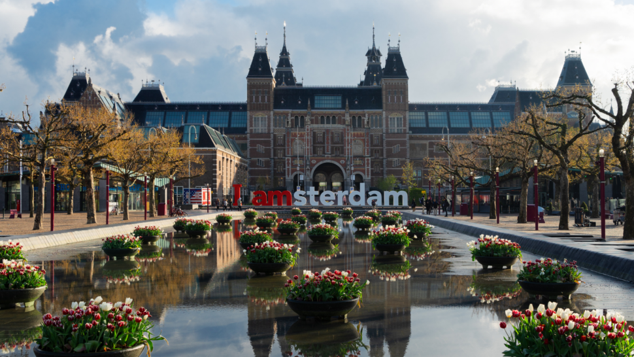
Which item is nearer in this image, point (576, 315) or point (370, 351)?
point (576, 315)

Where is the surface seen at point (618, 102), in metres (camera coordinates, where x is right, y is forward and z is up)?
(10.54, 18.08, 2.64)

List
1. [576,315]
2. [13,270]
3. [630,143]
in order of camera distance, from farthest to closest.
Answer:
1. [630,143]
2. [13,270]
3. [576,315]

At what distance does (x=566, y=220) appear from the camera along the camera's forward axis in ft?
75.4

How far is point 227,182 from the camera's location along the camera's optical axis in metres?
71.8

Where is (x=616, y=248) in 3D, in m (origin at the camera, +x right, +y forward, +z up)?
(7.97, 13.77, -1.87)

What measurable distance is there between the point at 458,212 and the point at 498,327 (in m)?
41.9

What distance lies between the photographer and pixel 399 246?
15.5 meters

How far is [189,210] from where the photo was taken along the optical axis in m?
54.6

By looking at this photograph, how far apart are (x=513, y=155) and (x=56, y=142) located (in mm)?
36864

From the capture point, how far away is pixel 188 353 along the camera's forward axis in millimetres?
5973

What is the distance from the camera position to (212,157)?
6569cm

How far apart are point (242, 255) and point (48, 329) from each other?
10.8 meters

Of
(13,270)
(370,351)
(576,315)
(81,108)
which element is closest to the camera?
(576,315)

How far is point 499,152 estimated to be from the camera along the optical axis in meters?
40.9

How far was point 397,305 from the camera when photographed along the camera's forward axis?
862cm

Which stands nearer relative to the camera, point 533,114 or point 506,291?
point 506,291

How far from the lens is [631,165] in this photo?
704 inches

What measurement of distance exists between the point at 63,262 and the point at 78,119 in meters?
26.3

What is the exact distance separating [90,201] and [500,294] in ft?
78.4

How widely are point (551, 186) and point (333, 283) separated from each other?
144ft

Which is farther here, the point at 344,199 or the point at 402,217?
the point at 344,199

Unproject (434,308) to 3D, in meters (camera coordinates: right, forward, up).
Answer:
(1.89, 8.34, -2.10)
